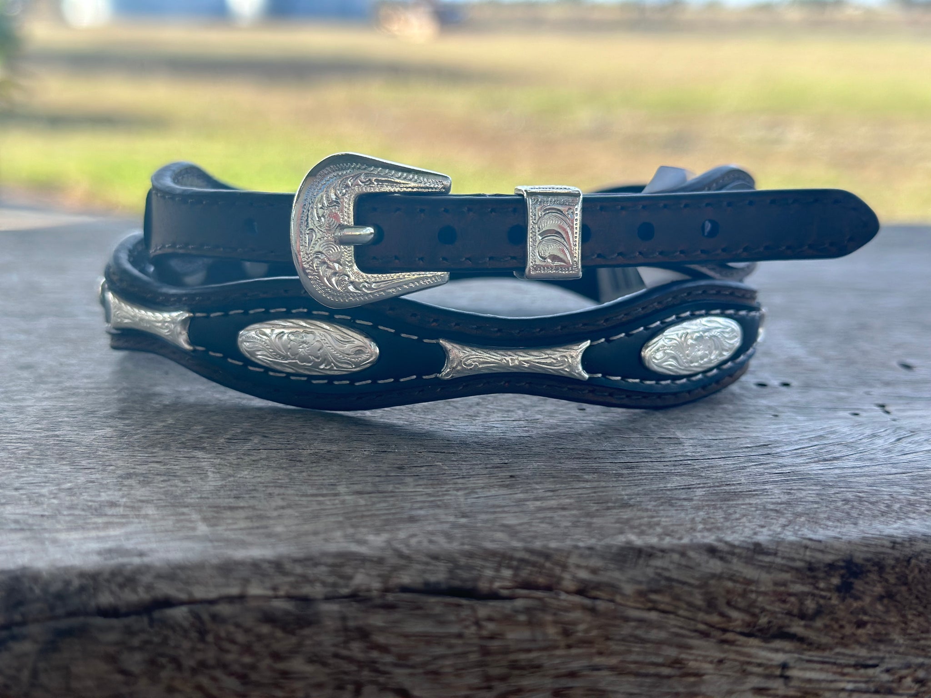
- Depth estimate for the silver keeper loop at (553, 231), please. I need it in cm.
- 36.7 cm
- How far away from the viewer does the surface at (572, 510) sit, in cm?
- 32.1 cm
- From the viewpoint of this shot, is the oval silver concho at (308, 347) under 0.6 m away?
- yes
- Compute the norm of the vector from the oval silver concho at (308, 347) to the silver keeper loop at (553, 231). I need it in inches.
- 3.1 in
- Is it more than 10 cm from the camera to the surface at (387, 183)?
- yes
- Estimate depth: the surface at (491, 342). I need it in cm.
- 36.8 cm
